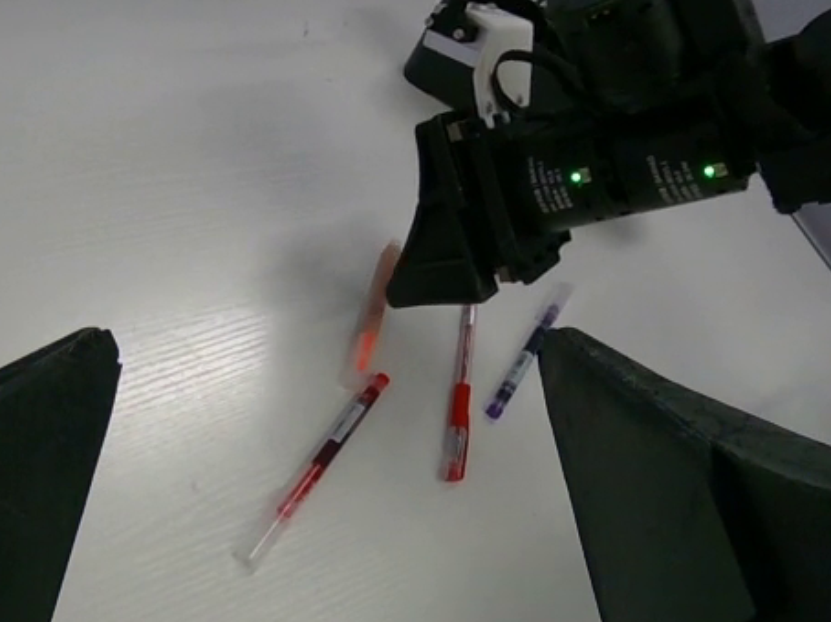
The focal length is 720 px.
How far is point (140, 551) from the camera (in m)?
0.354
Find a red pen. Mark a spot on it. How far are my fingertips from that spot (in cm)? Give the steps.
Where the fingertips would meet: at (326, 340), depth ~ 14.9 cm
Red pen: at (356, 412), depth ~ 43.0 cm
Forward = object depth - fingertip depth = 43.0 - 14.9 = 28.1 cm
Right of the fingertips ~ 0.6 cm
Down from the fingertips ~ 7.4 cm
Straight-line distance = sqrt(forward**2 + right**2 + down**2) = sqrt(28.1**2 + 0.6**2 + 7.4**2) = 29.1 cm
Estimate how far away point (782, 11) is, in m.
0.763
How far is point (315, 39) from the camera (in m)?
0.595
